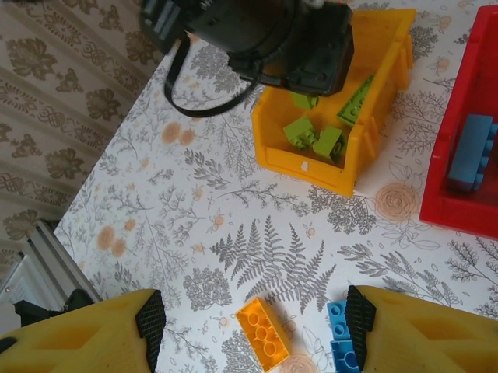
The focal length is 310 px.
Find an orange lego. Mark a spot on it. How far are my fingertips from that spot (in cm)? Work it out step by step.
Where the fingertips would meet: pixel (255, 301), depth ≈ 9.3 cm
Orange lego: pixel (264, 332), depth ≈ 30.6 cm
Ahead = object depth - fingertip depth = 30.6 - 9.3 = 21.3 cm
Right of the fingertips ≈ 1.3 cm
Down from the fingertips ≈ 11.3 cm
Distance = √(ahead² + right² + down²) = √(21.3² + 1.3² + 11.3²) = 24.1 cm
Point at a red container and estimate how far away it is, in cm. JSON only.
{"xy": [459, 210], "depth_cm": 23.7}
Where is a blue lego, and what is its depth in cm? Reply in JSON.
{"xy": [471, 151], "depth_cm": 25.5}
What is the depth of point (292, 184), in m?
0.36
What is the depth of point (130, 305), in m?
0.08
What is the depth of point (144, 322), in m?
0.08
